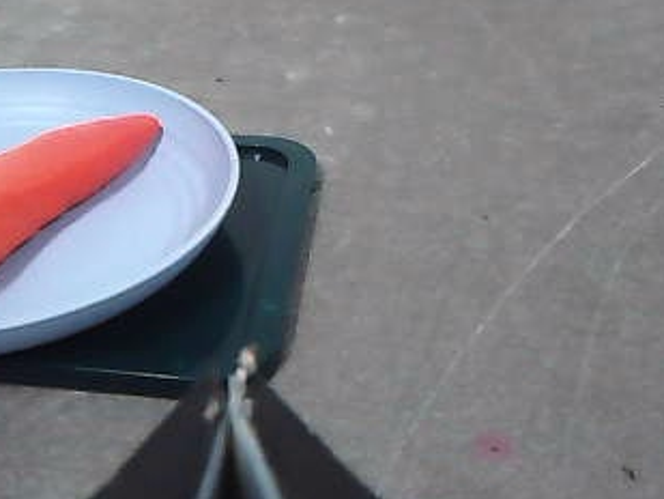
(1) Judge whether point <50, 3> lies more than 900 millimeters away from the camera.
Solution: no
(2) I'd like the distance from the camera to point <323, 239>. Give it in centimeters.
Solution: 38.5 centimeters
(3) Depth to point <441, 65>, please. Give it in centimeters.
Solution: 52.6 centimeters
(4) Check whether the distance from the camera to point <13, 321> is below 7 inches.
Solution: no
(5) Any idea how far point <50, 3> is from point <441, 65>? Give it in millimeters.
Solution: 252 millimeters
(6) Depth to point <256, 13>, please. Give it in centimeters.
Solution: 58.6 centimeters
